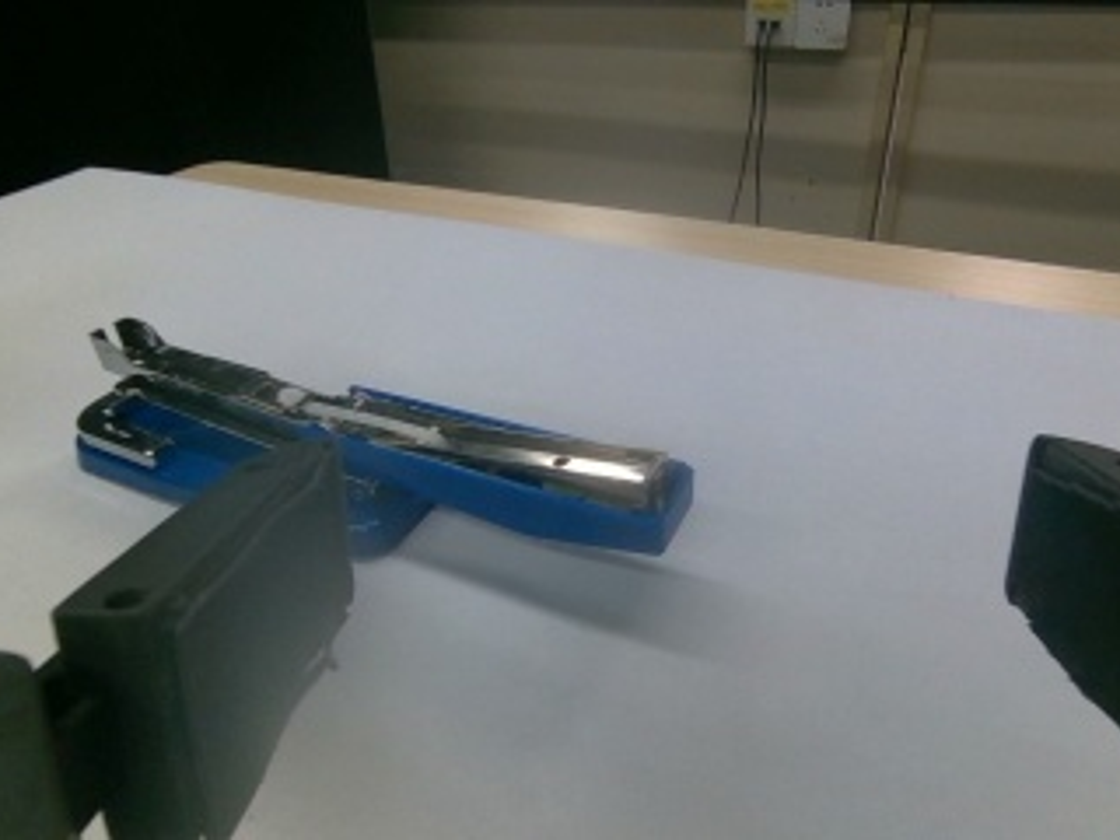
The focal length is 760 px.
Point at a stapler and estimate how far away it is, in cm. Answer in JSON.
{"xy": [197, 411], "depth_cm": 24.3}
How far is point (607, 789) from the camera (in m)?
0.161
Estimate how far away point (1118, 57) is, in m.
1.168
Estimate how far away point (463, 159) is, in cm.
163.3
